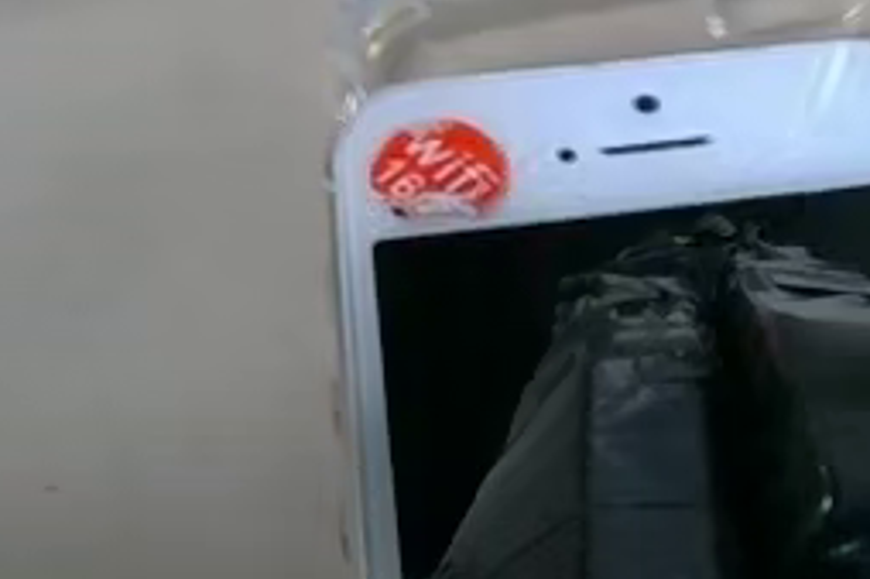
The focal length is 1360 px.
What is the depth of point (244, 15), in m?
0.13
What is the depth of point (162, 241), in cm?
12.2
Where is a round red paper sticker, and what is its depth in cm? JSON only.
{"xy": [443, 166], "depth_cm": 11.9}
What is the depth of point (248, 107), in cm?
12.9
